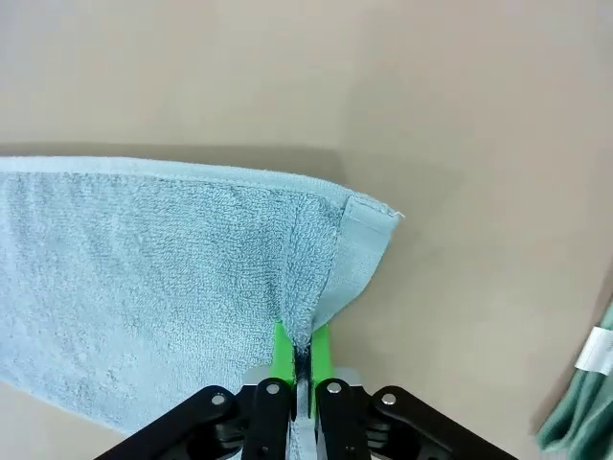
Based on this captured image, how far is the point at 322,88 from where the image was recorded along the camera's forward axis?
126 mm

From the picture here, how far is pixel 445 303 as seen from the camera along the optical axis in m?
0.15

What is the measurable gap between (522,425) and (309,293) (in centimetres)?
19.8

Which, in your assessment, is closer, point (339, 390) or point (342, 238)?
point (339, 390)

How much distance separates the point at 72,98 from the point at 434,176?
170mm

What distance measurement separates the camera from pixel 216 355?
148 millimetres

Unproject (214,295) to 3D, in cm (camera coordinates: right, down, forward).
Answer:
(-3.9, 2.4, 13.9)

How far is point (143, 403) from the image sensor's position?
160mm

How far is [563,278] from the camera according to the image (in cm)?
14.8

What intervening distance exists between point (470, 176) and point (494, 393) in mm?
134

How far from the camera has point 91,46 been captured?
0.396ft

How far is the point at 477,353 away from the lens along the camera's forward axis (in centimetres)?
16.4

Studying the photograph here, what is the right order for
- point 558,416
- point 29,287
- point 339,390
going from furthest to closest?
point 558,416 > point 29,287 > point 339,390

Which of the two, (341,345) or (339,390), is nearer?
(339,390)

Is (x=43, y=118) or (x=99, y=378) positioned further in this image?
(x=99, y=378)

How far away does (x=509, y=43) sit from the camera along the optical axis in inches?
4.50

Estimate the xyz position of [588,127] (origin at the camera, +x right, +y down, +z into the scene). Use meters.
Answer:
(0.136, -0.053, 0.123)

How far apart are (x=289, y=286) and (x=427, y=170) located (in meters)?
0.07

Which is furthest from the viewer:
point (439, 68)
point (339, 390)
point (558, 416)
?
point (558, 416)

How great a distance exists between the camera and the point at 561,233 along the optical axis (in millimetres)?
141

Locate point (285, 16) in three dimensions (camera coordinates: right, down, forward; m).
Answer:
(-0.009, -0.086, 0.117)

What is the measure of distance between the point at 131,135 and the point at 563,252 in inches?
8.47

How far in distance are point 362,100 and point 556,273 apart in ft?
0.43
